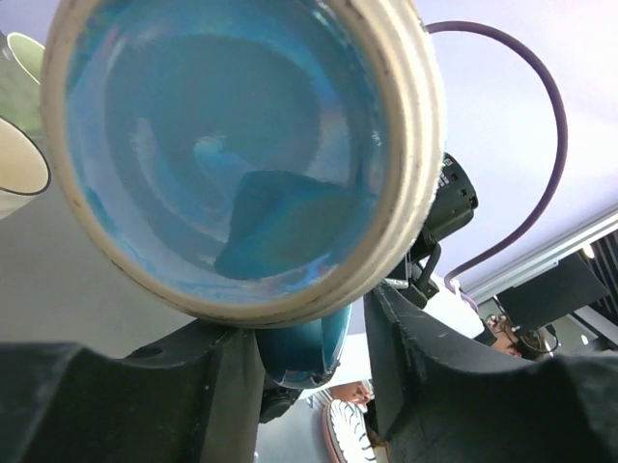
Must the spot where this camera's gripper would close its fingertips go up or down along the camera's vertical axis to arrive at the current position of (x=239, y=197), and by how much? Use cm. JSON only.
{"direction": "up", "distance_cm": 2.7}

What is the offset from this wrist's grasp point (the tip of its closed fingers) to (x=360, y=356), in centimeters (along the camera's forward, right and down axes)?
(35.4, 6.1, 14.7)

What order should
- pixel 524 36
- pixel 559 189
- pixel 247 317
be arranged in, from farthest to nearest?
pixel 559 189
pixel 524 36
pixel 247 317

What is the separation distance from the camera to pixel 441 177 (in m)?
0.30

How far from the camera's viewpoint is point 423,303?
360mm

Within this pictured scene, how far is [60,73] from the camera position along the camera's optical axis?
0.239 ft

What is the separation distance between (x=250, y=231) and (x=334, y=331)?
0.137 ft

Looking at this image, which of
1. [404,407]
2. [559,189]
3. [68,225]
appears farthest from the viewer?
[559,189]

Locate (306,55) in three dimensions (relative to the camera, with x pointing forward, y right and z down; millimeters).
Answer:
(70, -1, -33)

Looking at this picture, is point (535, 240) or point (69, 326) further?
point (535, 240)

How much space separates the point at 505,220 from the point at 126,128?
2.606 feet

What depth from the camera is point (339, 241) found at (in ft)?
0.26

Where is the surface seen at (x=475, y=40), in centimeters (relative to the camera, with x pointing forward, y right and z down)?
(63.2, 27.4, -32.6)

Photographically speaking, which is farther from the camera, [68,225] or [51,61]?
[68,225]

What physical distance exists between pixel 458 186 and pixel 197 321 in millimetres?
255

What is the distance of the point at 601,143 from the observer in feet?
2.31

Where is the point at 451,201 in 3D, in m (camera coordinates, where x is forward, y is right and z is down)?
(0.298, 0.109, -0.025)

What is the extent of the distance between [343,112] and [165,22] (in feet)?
0.12

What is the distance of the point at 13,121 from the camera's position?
421 millimetres

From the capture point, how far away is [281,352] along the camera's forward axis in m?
0.11

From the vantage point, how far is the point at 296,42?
70mm

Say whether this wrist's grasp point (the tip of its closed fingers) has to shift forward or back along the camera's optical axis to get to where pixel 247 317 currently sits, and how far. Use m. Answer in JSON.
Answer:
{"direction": "back", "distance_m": 0.063}

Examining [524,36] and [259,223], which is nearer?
[259,223]

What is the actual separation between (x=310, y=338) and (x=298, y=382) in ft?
0.06

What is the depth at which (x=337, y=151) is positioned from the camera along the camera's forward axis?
0.249 ft

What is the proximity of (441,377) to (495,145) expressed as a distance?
748mm

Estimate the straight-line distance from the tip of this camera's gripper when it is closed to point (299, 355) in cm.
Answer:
4.6
